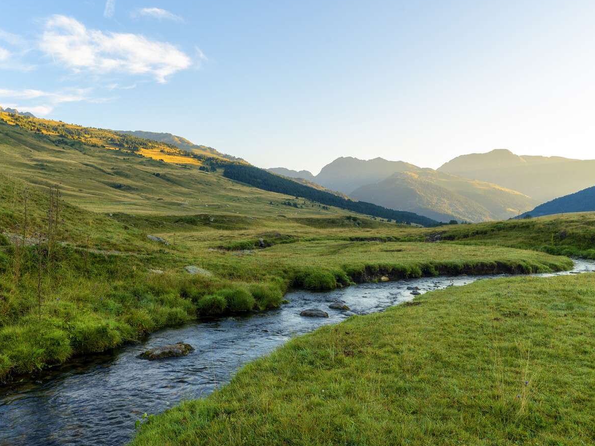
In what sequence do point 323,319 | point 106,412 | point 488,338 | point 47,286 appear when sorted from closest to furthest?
point 106,412 < point 488,338 < point 47,286 < point 323,319

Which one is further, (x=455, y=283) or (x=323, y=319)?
(x=455, y=283)

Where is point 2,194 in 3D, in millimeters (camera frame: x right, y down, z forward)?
(-24801, -2356, 27127)

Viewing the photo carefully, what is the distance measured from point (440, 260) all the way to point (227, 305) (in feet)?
119

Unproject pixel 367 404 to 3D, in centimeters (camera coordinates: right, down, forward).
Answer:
(203, 526, 979)

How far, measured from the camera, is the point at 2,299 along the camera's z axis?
1743 cm

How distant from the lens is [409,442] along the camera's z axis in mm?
7948

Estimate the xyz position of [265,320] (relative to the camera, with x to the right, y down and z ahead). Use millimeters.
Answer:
(-2405, 7210, 24534)

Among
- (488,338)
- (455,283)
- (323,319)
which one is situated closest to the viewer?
(488,338)

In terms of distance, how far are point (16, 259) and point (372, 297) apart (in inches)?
1101

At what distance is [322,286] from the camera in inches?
1462

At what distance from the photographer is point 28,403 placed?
12.3 m

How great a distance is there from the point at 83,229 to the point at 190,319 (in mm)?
15695

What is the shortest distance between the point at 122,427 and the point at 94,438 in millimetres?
843

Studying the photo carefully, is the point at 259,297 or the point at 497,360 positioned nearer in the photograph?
the point at 497,360

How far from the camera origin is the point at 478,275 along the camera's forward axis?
46.0m

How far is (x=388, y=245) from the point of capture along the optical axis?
70066 millimetres

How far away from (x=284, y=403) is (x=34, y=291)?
17758 mm

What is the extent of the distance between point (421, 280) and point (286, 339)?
91.5 feet

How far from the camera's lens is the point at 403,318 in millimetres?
20229

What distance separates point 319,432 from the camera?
843cm

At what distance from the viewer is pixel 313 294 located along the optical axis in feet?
113
